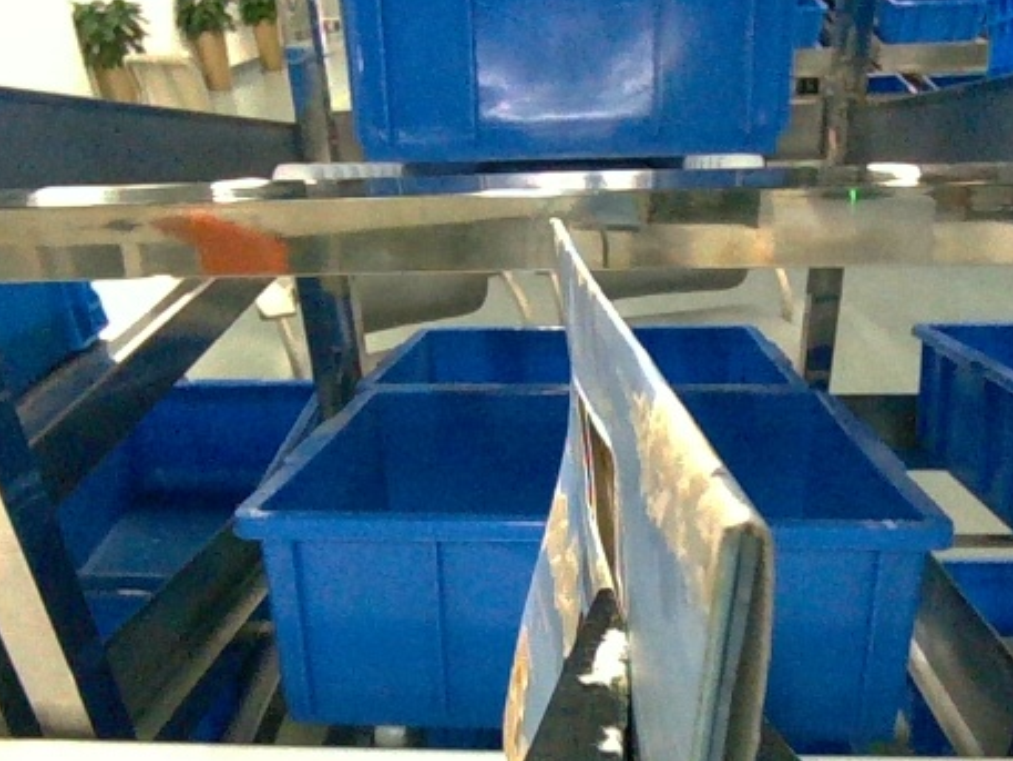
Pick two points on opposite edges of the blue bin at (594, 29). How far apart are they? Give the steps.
True span ≈ 31.8 cm
Edge pixels: (348, 39), (791, 22)
Span in pixels = sqrt((791 - 348)^2 + (39 - 22)^2) = 443 px
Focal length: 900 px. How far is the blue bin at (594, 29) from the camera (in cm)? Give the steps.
Distance from the camera = focal length * true span / span in pixels = 900 * 31.8 / 443 = 64.6 cm
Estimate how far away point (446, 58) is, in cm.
65.8
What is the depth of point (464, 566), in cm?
59.8
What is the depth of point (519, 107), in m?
0.668
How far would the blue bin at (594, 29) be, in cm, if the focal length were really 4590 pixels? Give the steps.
Distance from the camera = focal length * true span / span in pixels = 4590 * 31.8 / 443 = 329.5 cm
